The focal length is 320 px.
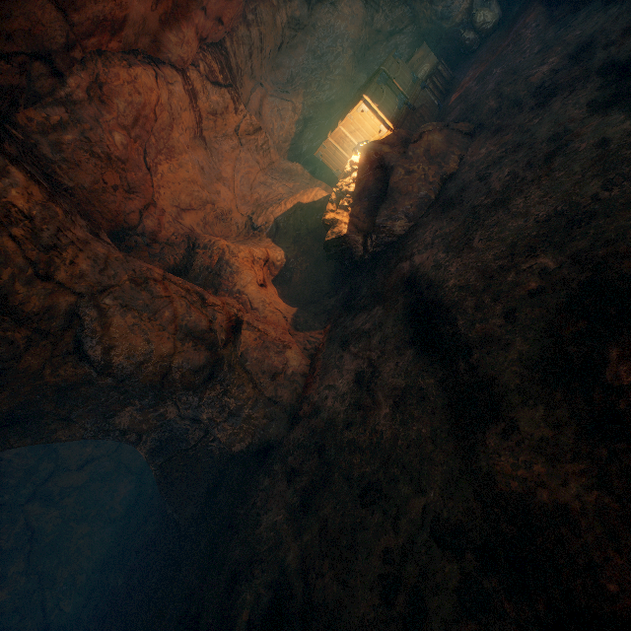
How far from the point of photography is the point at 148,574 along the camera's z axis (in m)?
5.79

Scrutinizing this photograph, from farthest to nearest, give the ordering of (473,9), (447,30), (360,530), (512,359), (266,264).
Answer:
1. (447,30)
2. (473,9)
3. (266,264)
4. (360,530)
5. (512,359)

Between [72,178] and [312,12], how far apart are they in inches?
324

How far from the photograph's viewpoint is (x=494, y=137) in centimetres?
511

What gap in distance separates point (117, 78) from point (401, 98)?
18.6 feet

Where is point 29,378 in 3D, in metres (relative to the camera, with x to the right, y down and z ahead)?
(-3.48, 0.76, 3.84)

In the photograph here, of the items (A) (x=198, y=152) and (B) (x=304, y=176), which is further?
(B) (x=304, y=176)

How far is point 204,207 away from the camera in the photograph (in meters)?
7.39

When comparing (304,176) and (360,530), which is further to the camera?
(304,176)

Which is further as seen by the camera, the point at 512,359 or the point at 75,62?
the point at 75,62

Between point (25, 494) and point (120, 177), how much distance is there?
9185 millimetres

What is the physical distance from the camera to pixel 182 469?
19.1 ft

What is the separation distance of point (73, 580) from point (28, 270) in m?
8.83

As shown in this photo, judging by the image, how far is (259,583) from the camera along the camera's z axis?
10.6 feet

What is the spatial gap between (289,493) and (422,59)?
400 inches

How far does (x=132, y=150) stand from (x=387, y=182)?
449 cm

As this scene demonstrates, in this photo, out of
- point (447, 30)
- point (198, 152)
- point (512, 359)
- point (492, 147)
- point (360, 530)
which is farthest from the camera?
point (447, 30)

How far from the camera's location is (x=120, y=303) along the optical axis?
13.5 feet

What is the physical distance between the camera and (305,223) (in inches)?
316

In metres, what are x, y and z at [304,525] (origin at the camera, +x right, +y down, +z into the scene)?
(-0.13, 2.33, 3.49)

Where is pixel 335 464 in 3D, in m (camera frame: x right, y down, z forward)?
(0.23, 1.73, 3.64)

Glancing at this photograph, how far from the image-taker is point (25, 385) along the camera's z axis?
13.0 ft

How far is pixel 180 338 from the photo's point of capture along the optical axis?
452cm
